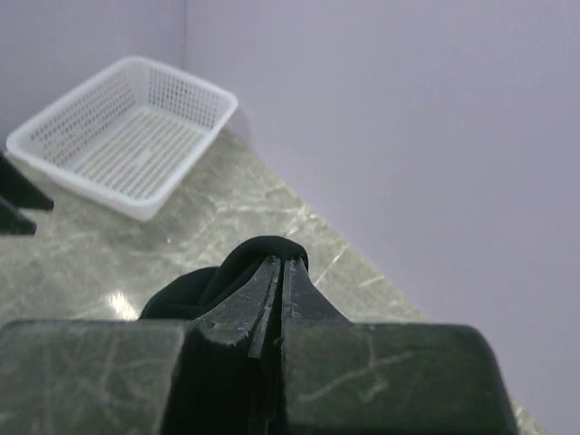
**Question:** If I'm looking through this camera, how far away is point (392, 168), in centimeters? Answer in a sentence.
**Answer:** The distance from the camera to point (392, 168) is 57.2 cm.

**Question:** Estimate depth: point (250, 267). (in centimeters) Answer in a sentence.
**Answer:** Looking through the camera, point (250, 267) is about 15.0 cm away.

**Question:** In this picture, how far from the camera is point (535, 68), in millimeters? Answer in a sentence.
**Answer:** Point (535, 68) is at a depth of 382 mm.

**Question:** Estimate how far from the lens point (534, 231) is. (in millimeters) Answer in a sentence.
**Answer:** Looking through the camera, point (534, 231) is about 459 mm away.

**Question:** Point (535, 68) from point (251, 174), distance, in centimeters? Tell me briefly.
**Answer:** Straight-line distance, point (535, 68) to point (251, 174): 53.3 cm.

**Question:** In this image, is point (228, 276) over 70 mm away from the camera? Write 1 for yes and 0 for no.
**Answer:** 1

